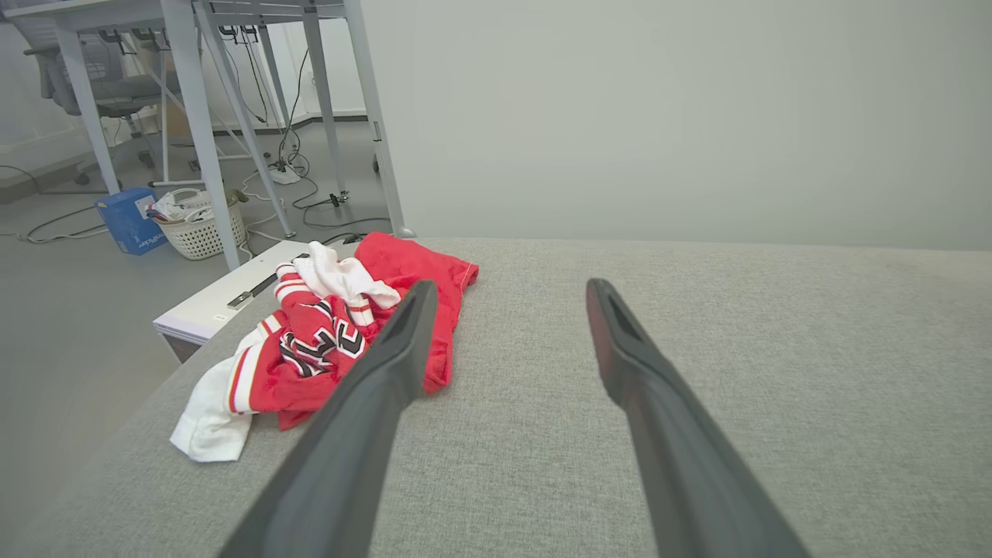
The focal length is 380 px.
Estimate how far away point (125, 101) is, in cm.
177.0
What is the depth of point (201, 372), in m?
0.319
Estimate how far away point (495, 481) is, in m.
0.216
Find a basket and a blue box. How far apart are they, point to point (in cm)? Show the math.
Basket: at (194, 237), depth ≈ 116.9 cm
Blue box: at (136, 231), depth ≈ 123.6 cm
Gap in the image plane ≈ 27.0 cm
Depth gap = 123.6 - 116.9 = 6.7 cm
Total distance = √(gap in the image plane² + depth gap²) = √(27.0² + 6.7²) = 27.8 cm
